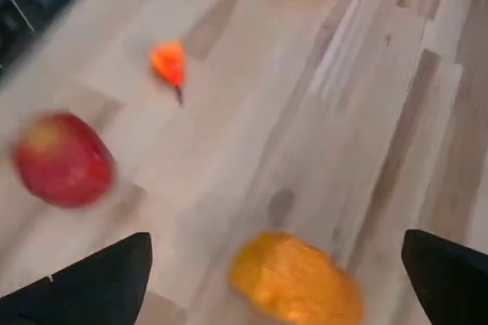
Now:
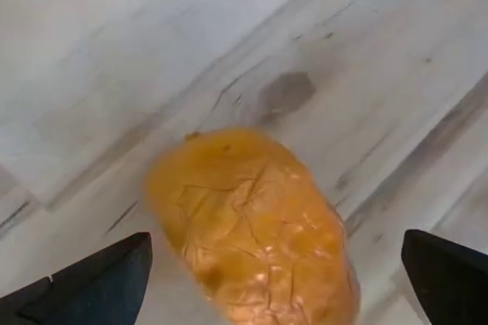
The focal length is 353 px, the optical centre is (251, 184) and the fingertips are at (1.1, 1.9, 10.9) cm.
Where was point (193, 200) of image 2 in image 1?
[249, 271]
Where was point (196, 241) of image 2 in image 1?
[257, 288]
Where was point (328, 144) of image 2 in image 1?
[316, 219]
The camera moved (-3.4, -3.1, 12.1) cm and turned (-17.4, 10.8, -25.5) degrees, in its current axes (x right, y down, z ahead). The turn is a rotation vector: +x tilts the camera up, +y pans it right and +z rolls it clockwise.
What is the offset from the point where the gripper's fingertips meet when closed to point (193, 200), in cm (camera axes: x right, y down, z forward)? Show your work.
Match in image 1: (249, 271)
Lens distortion: small
With the camera's turn undone = (249, 271) rotated by (17.4, -10.8, 25.5) degrees = (170, 142)
Shift in y = 142 − 200 = -58 px
Pixels from centre = 142 − 184 = -42 px
Depth = (focal length × move down − pixels from centre × move ahead) ÷ shift = (353 × (-3.1) − (-42) × 12.1) ÷ (-58) = (-1094.3 − (-508.2)) ÷ (-58) = -586.1 ÷ (-58) = 10.1 cm
Right of the camera = (x − centre x) × depth ÷ focal length = (193 − 251) × 10.1 ÷ 353 = -1.7 cm
Down from the camera = (y − centre y) × depth ÷ focal length = (200 − 184) × 10.1 ÷ 353 = 0.5 cm
From the fingertips = (right, down, depth) − fingertips = (-1.7, 0.5, 10.1) − (1.1, 1.9, 10.9) = (-2.8, -1.4, -0.8) cm
Would closing now pinch that exact spot? maybe
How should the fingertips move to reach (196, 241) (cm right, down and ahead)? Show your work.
Match in image 1: (257, 288)
Lens distortion: small
With the camera's turn undone = (257, 288) rotated by (17.4, -10.8, 25.5) degrees = (171, 160)
Shift in y = 160 − 241 = -81 px
Pixels from centre = 160 − 184 = -24 px
Depth = (focal length × move down − pixels from centre × move ahead) ÷ shift = (353 × (-3.1) − (-24) × 12.1) ÷ (-81) = (-1094.3 − (-290.4)) ÷ (-81) = -803.9 ÷ (-81) = 9.9 cm
Right of the camera = (x − centre x) × depth ÷ focal length = (196 − 251) × 9.9 ÷ 353 = -1.5 cm
Down from the camera = (y − centre y) × depth ÷ focal length = (241 − 184) × 9.9 ÷ 353 = 1.6 cm
From the fingertips = (right, down, depth) − fingertips = (-1.5, 1.6, 9.9) − (1.1, 1.9, 10.9) = (-2.6, -0.3, -1.0) cm
Would closing now pinch that exact spot? maybe
